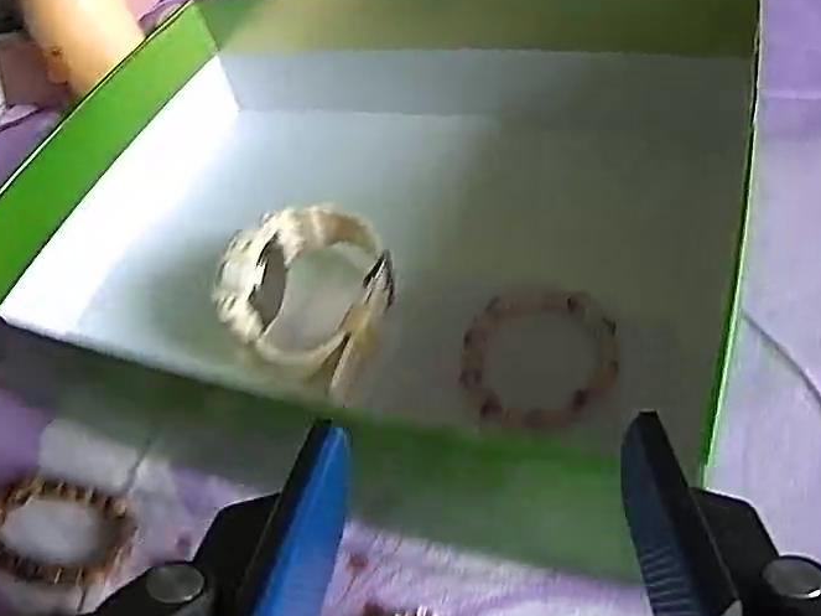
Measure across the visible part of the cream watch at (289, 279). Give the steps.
Physical span ≈ 5.7 cm
Endpoints: (229, 244), (369, 325)
Apparent span = √((369 - 229)² + (325 - 244)²) = 162 px
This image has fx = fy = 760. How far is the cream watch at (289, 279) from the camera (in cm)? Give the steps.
Distance from the camera = focal length · physical span / apparent span = 760 · 5.7 / 162 = 26.7 cm
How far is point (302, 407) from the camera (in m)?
0.168
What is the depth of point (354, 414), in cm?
16.1
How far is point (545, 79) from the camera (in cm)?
33.0
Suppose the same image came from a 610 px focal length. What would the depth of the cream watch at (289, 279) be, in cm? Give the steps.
Distance from the camera = focal length · physical span / apparent span = 610 · 5.7 / 162 = 21.5 cm
